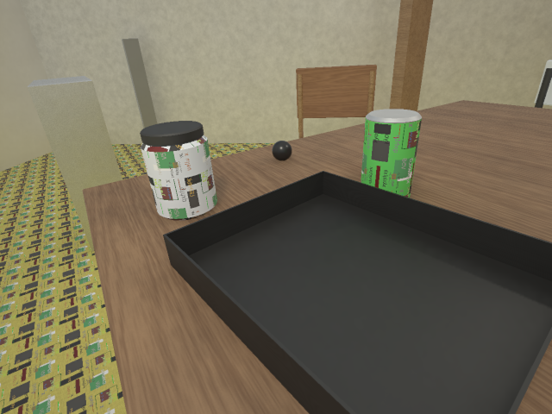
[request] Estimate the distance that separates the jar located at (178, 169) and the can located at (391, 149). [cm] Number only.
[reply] 26.1
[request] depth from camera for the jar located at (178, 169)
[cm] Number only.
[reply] 39.2
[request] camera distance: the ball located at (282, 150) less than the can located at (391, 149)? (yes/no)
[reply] no
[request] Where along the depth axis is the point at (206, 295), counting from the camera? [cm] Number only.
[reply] 27.9
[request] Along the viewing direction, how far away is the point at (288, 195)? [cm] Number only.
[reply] 42.5
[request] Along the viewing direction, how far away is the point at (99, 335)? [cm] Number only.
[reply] 123.5
